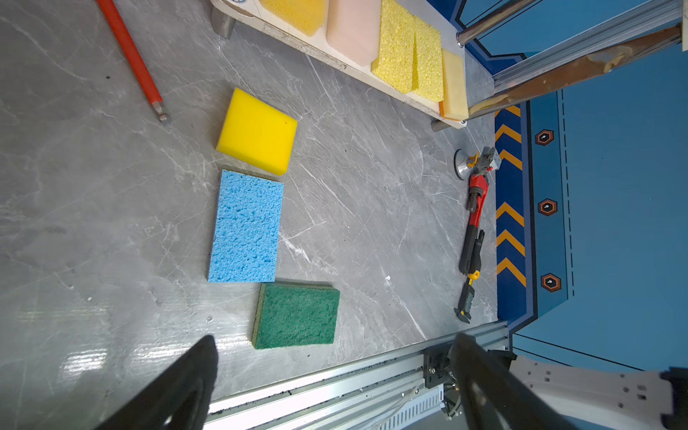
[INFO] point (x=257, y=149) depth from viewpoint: 11.7 inches
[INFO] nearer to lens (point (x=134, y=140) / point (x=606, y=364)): Point (x=134, y=140)
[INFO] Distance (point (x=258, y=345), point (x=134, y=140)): 9.9 inches
